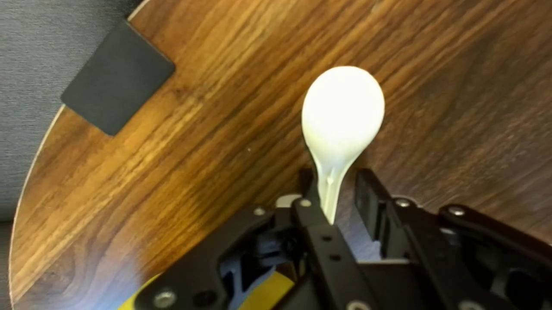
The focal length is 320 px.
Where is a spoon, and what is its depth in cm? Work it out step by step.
Position in the image: (343, 112)
Opposite edges: (301, 124), (361, 153)
Span in the image = √((361 − 301)² + (153 − 124)²) = 67 px
Physical span ≈ 3.1 cm
Depth = focal length × physical span / span in the image = 320 × 3.1 / 67 = 14.8 cm
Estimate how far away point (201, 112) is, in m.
0.15
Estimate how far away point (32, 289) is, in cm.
20.8
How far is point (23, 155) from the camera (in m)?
0.87
